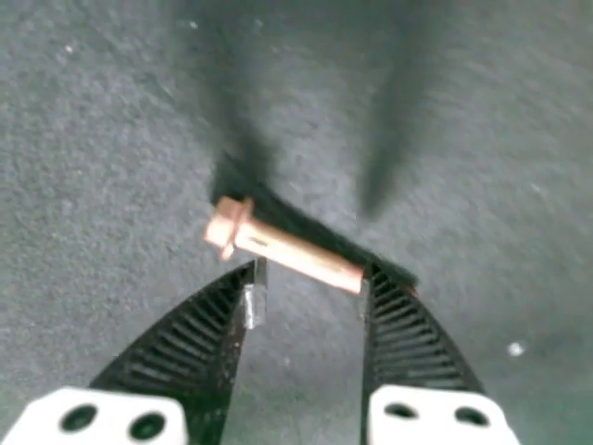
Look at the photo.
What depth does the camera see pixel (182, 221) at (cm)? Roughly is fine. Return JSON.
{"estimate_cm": 14}
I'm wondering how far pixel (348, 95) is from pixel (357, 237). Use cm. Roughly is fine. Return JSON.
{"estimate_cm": 5}
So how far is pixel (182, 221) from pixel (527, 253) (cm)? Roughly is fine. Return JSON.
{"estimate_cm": 11}
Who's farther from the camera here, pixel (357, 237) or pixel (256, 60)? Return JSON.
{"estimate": "pixel (357, 237)"}
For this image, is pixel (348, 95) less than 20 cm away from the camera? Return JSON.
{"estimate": true}
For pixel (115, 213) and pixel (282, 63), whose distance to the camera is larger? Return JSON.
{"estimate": "pixel (115, 213)"}
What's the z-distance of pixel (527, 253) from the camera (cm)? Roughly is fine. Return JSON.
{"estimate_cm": 13}
